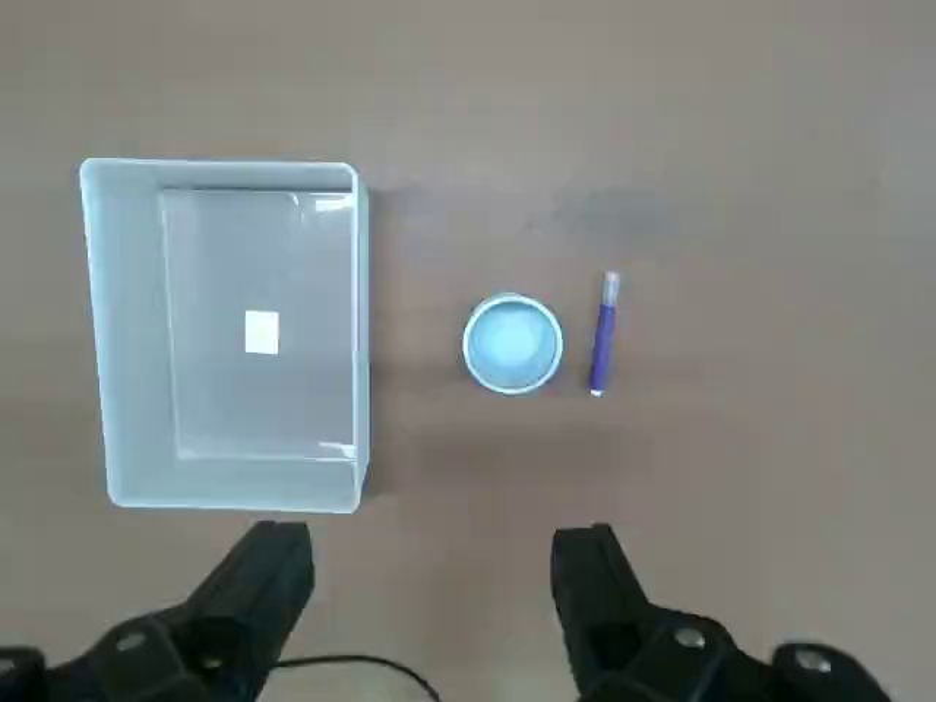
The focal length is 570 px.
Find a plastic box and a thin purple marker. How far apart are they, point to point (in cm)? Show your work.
Plastic box: pixel (228, 263), depth ~ 59.5 cm
Thin purple marker: pixel (603, 351), depth ~ 60.5 cm
Offset across the image ~ 40.7 cm
Depth offset = 60.5 - 59.5 = 1.0 cm
Distance = sqrt(offset across the image**2 + depth offset**2) = sqrt(40.7**2 + 1.0**2) = 40.7 cm
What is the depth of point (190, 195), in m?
0.584
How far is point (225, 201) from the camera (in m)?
0.585
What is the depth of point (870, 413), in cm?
62.6
